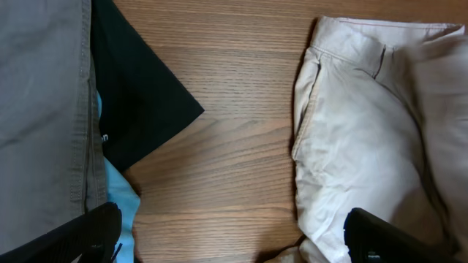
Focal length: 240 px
- How far ahead of your fingertips is the black garment at pixel (151, 108), counting only the way the gripper faces, in cm?
- 20.2 centimeters
- I need to line up with the black garment at pixel (151, 108). How far sideways, in cm?
- 10.2 centimeters left
